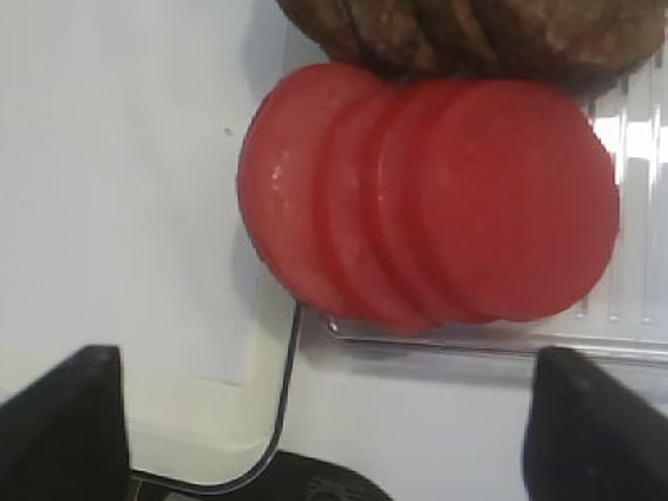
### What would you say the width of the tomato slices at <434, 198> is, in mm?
Somewhere near 82 millimetres.

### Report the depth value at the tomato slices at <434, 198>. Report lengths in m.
0.249 metres, roughly.

